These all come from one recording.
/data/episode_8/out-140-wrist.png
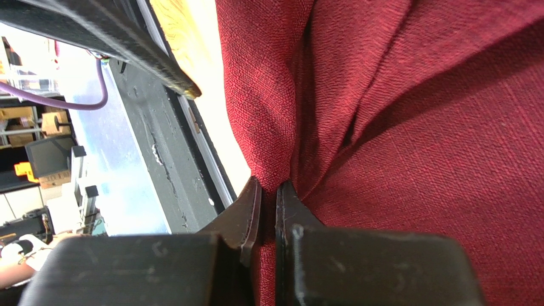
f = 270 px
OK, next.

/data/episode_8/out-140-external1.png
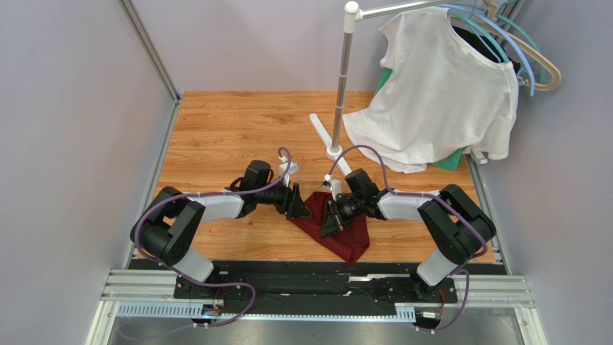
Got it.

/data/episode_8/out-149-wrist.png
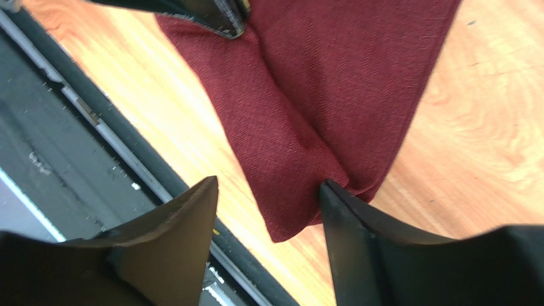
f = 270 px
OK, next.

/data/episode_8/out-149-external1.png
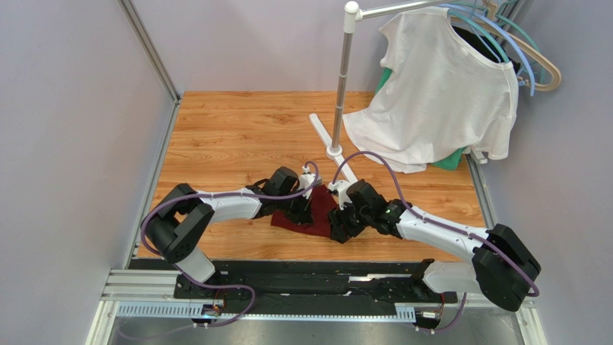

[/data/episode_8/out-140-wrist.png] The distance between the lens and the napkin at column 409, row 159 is 11.2 centimetres.
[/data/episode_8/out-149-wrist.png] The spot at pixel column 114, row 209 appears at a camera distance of 24.5 centimetres.
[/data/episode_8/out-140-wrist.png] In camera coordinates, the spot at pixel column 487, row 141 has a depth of 9.3 centimetres.
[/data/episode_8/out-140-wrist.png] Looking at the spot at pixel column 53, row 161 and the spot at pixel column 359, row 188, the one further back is the spot at pixel column 53, row 161.
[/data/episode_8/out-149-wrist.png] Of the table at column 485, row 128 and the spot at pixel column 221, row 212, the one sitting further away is the spot at pixel column 221, row 212.
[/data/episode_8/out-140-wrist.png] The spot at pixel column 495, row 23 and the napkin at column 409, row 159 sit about 5.3 centimetres from each other.
